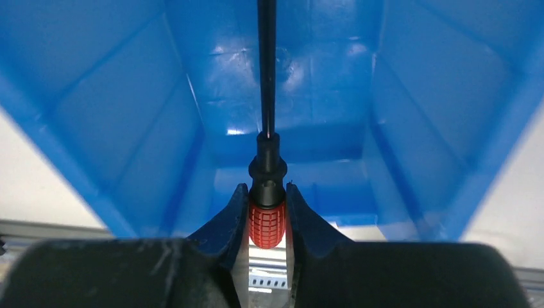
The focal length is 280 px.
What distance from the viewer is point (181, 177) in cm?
17.2

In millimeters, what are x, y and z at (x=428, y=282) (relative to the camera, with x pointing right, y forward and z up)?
(18, 32, -15)

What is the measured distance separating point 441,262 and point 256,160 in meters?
0.09

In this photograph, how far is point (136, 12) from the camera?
13.2 cm

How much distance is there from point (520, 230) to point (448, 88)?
313 millimetres

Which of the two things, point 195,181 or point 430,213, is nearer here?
point 430,213

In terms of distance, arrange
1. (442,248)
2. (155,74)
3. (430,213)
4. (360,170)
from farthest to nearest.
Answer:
(360,170) → (155,74) → (430,213) → (442,248)

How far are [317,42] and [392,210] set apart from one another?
11.6 cm

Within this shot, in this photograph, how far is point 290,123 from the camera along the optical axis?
0.21 meters

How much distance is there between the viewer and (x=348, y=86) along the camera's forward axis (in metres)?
0.19

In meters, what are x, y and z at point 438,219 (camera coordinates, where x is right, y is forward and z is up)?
(0.072, 0.119, -0.027)

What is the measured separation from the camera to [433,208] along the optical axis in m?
0.12

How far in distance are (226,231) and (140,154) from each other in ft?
0.23

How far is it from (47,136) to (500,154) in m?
0.14

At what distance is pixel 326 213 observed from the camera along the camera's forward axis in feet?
0.71

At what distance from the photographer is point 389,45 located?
0.16 m

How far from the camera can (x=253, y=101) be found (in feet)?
0.66

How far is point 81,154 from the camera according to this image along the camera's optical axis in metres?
0.10

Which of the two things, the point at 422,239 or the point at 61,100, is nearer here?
the point at 61,100

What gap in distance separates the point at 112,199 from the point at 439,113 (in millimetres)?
135

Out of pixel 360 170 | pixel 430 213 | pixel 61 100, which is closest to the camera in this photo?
pixel 61 100

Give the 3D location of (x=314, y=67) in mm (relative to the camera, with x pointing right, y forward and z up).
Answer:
(28, 184, 60)

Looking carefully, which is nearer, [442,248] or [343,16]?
[442,248]
